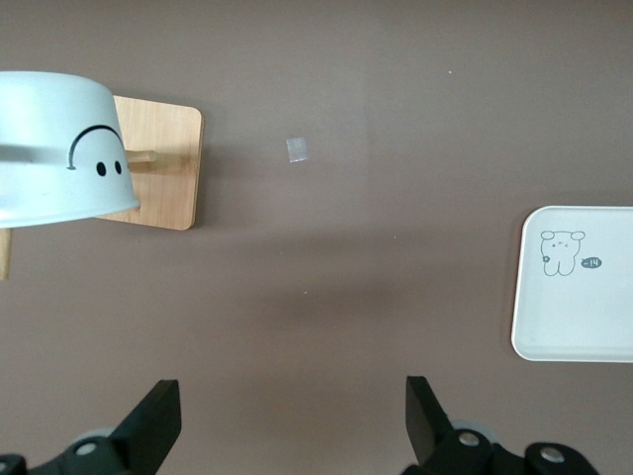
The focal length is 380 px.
From the viewpoint, the spot at <178, 240> is farther than the cup located at <54, 148> by approximately 29 cm.
The camera depth at the small pale scrap located at <298, 148> is 50 cm.
The z-distance from the camera to the spot at <391, 196> is 51 cm.
Seen from the camera, the spot at <235, 204> lies at a depth of 51 cm.
